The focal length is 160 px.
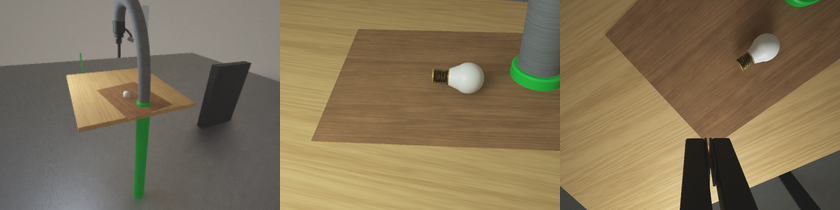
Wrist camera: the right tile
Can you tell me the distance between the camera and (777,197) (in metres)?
1.740

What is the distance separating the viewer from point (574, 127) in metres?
0.356

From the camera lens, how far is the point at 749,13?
0.297 metres

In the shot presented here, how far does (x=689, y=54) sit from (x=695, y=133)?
0.583 feet

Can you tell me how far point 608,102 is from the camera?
1.118 feet

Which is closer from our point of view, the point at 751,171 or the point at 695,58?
the point at 695,58

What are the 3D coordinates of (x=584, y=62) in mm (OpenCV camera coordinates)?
(-225, -82, 311)

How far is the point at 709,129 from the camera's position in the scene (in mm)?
374

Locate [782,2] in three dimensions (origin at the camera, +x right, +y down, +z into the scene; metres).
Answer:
(0.150, -0.184, 0.294)

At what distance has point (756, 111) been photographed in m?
0.365

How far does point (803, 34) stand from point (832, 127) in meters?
0.237

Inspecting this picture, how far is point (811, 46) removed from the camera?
0.323 meters

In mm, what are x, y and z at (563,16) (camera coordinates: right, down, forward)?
(-241, -157, 283)

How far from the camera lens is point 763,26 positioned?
306 mm

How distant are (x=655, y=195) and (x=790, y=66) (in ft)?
1.515

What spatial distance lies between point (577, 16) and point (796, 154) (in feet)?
1.836

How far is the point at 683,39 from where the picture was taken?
1.004 ft

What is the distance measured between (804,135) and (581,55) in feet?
1.703

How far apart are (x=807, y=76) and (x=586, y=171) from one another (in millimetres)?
560

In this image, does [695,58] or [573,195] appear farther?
[573,195]
